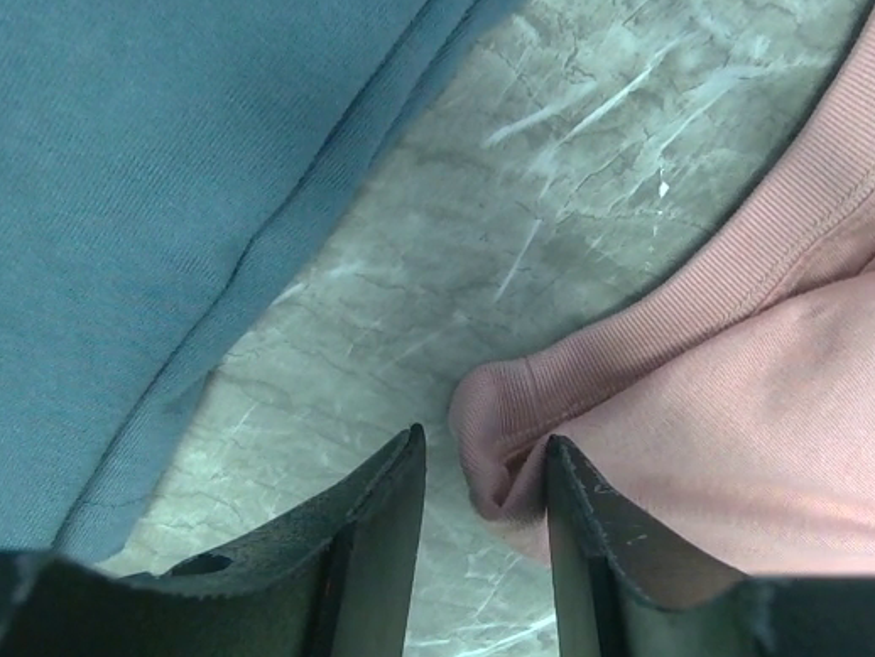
The camera depth at the pink cloth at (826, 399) is 156 mm.
To line the gripper up with the pink cloth, it needs to move 80 mm to the right.
